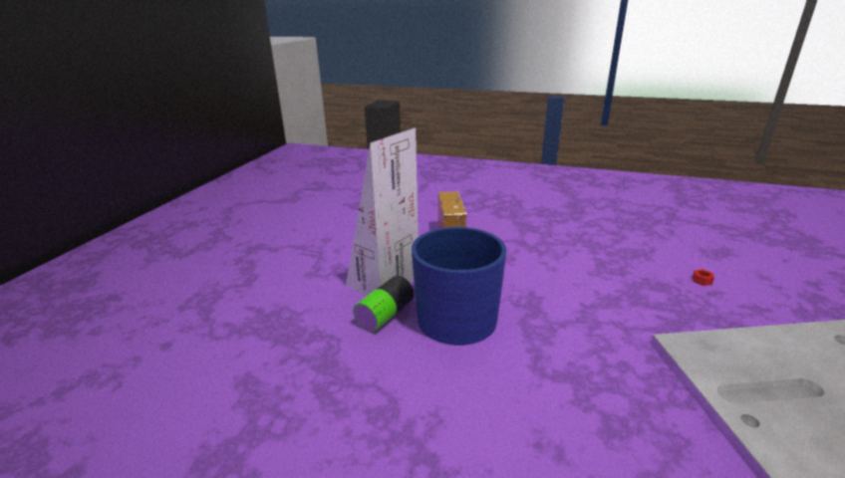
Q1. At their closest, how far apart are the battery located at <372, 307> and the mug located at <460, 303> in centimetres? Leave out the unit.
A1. 0.8

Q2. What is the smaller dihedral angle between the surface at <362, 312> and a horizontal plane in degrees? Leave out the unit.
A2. 90

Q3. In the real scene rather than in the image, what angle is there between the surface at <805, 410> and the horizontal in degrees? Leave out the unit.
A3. 0

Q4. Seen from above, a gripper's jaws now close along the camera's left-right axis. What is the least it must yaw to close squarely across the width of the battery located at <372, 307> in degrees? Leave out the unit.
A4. 35

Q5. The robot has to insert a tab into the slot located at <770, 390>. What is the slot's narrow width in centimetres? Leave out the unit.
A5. 2.0

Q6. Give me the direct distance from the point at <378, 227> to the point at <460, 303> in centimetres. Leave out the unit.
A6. 11.7

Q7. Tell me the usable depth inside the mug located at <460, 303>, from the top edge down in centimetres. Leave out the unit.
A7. 7.7

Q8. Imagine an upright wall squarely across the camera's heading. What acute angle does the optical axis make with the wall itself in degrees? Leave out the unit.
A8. 62

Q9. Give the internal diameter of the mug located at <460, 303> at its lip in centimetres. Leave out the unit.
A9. 8.2

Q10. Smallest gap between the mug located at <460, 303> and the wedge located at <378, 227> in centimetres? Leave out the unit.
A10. 3.7

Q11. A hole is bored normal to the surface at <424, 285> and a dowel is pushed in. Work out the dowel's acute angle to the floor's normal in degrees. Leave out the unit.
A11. 87

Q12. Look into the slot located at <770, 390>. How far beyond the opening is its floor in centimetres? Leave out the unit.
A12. 0.7

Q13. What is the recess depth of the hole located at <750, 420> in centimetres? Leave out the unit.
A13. 0.8

